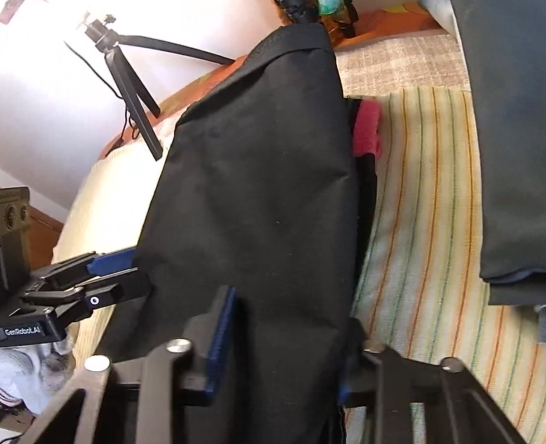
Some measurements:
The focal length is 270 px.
Query: How far away does point (72,151) sit from the point where this was shot?
[A] 0.701m
[B] 1.288m
[C] 2.369m
Result: [A] 0.701m
Query: Between point (89,289) and point (331,273), which is at greater depth?
[A] point (89,289)
[B] point (331,273)
Result: [A] point (89,289)
Query: Point (331,273) to point (383,21), how far?
[A] 0.150m
[B] 0.246m
[C] 0.403m
[D] 0.659m
Result: [B] 0.246m
Query: Give me the direct distance from point (137,161) to point (336,310).
[A] 0.620m
[B] 0.337m
[C] 0.183m
Result: [B] 0.337m
Query: Point (383,21) is how far from the camera?
[A] 0.195m
[B] 0.117m
Result: [A] 0.195m
Query: What distance separates point (137,161) from the camera?
[A] 0.231m
[B] 0.334m
Result: [B] 0.334m
